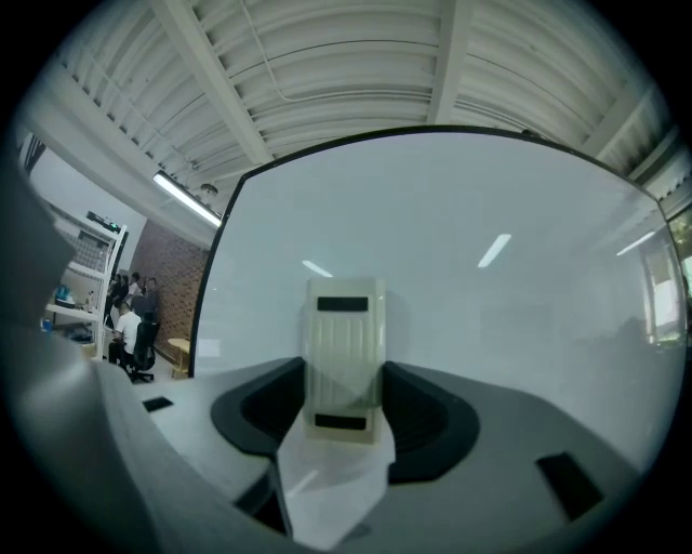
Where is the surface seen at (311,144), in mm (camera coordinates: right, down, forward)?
(-295, -1229, 1294)

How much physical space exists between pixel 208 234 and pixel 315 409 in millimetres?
3771

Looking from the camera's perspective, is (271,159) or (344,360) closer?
(344,360)

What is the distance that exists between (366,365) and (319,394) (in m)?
0.035

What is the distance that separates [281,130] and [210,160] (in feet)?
3.291

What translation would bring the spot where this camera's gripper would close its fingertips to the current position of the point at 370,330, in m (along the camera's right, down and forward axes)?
(0.023, -0.019, -0.013)

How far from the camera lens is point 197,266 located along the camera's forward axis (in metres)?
2.756

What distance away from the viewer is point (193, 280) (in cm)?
267.9

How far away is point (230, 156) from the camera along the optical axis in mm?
1341

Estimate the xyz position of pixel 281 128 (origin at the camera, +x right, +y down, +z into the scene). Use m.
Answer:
(-0.547, -1.302, 1.115)

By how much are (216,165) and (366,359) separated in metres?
2.401

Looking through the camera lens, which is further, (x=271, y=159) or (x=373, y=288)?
(x=271, y=159)

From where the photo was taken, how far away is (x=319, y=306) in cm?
9.9

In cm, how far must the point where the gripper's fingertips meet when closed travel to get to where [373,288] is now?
5.2

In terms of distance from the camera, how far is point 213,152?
1.243m

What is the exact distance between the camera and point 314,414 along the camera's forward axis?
8.3 cm

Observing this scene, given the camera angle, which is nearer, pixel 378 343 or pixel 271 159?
pixel 378 343

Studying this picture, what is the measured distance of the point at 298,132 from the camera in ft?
3.831

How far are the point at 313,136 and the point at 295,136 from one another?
0.163m

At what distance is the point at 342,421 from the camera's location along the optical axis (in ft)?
0.266

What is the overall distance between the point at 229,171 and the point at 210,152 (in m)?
0.337

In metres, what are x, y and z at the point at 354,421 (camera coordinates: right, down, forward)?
(0.007, 0.090, 0.080)

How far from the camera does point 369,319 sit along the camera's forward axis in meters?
0.095

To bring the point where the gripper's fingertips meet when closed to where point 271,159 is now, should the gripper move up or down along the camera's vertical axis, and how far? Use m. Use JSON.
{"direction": "up", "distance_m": 1.245}
